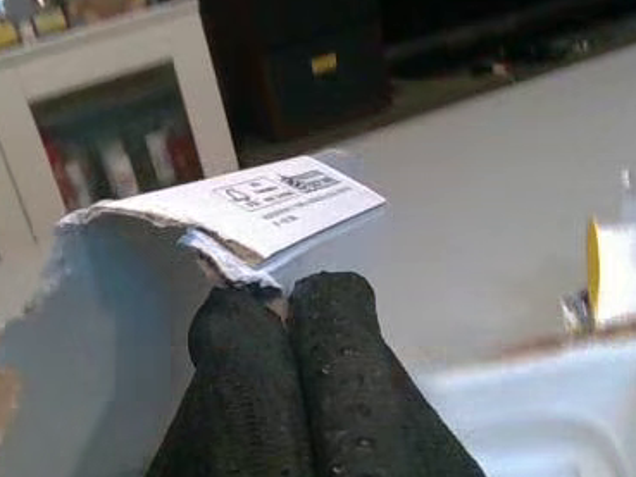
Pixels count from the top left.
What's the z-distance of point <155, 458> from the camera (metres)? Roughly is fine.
Somewhere near 0.07 metres.
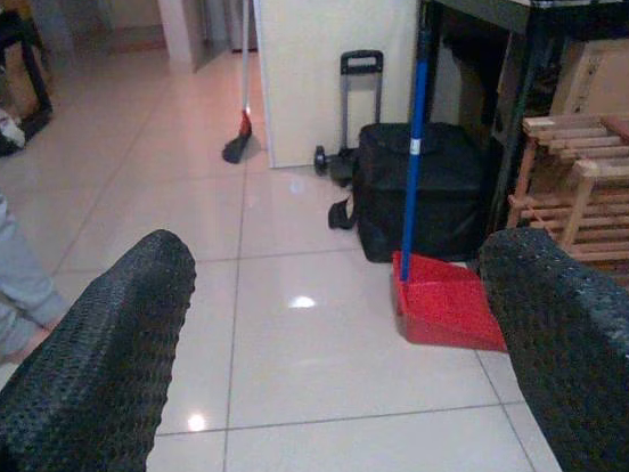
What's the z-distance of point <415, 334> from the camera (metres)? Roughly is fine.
Somewhere near 1.03 metres.
